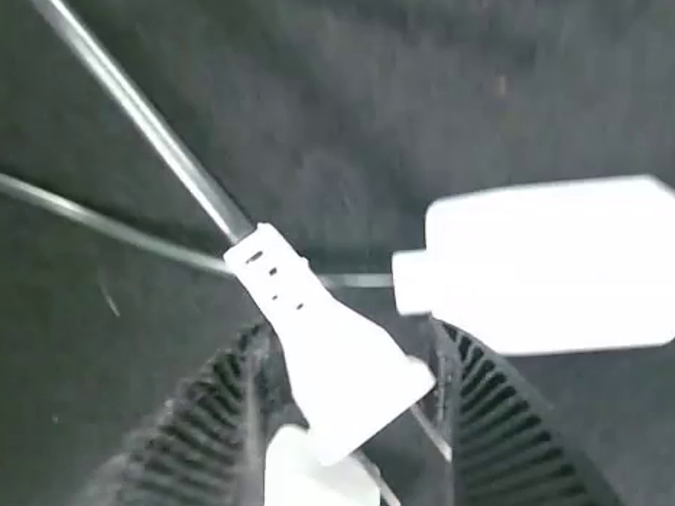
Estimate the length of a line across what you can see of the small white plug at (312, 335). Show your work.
Real size ≈ 4.3 cm
Edges: (240, 243), (383, 426)
Apparent size = sqrt((383 - 240)^2 + (426 - 243)^2) = 232 px
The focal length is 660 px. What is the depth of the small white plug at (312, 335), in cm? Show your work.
Depth = focal length * real size / apparent size = 660 * 4.3 / 232 = 12.2 cm
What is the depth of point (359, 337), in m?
0.12
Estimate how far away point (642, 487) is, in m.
0.17
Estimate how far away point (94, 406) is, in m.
0.17
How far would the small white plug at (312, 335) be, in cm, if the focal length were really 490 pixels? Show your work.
Depth = focal length * real size / apparent size = 490 * 4.3 / 232 = 9.1 cm
